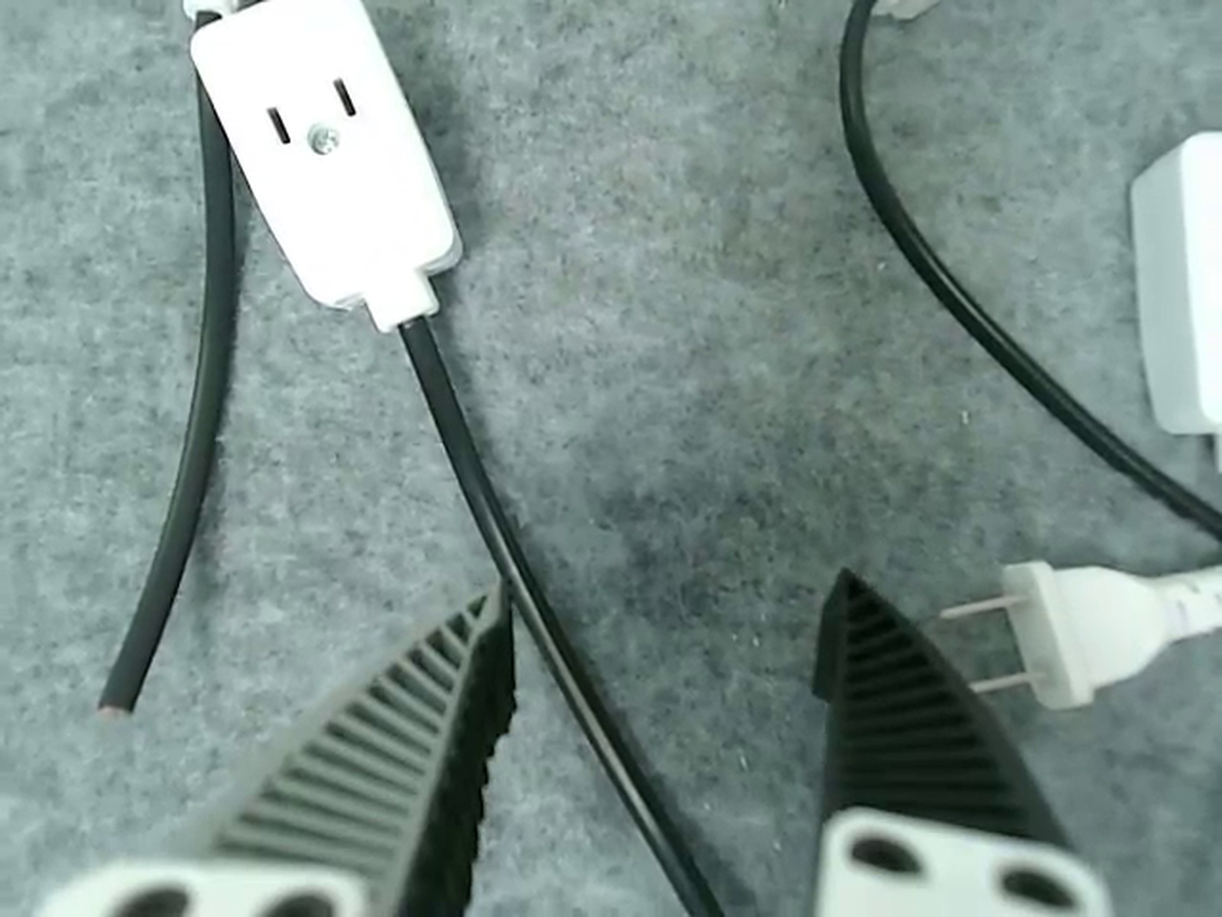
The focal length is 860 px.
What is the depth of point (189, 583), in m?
0.159
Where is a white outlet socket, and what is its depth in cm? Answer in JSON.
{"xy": [329, 159], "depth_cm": 14.6}
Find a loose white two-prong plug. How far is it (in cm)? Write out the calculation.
Position in the image: (1079, 633)
Edge pixels: (1079, 706), (1082, 568)
Size in pixels = sqrt((1082 - 1079)^2 + (706 - 568)^2) = 138 px
True size ≈ 2.2 cm
Depth = focal length * true size / size in pixels = 860 * 2.2 / 138 = 13.7 cm
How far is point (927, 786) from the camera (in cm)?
7.9
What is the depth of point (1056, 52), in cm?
16.7
